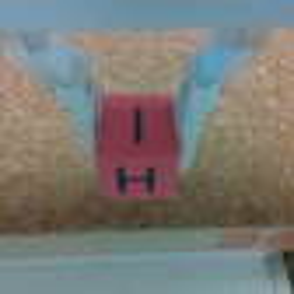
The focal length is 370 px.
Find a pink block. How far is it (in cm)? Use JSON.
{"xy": [138, 145], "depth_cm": 16.3}
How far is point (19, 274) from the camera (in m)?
0.293
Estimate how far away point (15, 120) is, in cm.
23.8
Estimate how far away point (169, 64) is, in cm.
26.0
